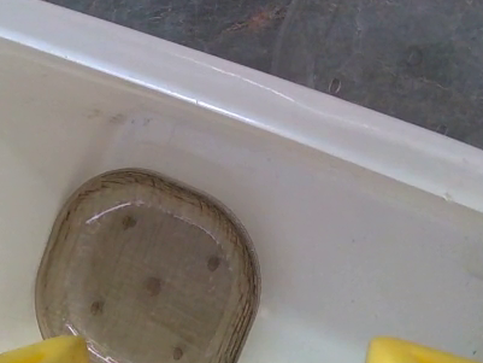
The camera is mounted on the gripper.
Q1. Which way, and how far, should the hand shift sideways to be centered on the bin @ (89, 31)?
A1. Approximately 0.039 metres left.

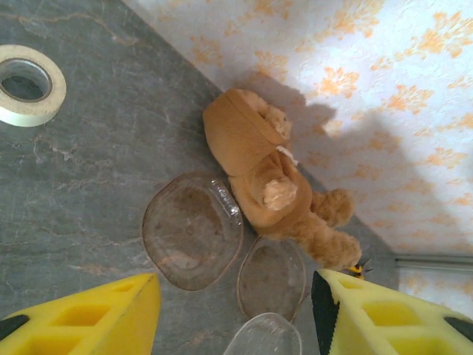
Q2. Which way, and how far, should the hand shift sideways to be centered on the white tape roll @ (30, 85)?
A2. Approximately 0.209 metres left.

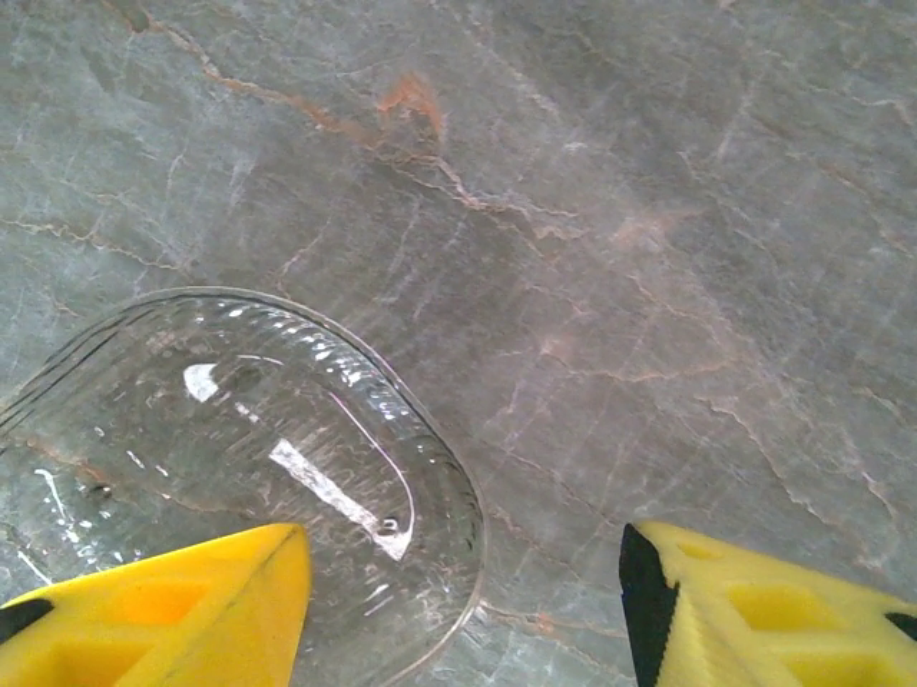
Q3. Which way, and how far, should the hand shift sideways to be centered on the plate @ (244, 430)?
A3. Approximately 0.067 metres left.

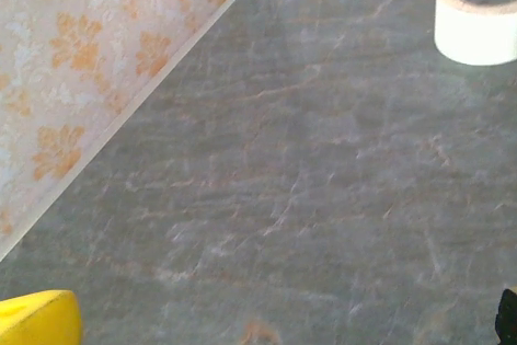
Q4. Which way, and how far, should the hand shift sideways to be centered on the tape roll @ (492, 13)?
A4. Approximately 0.127 metres right.

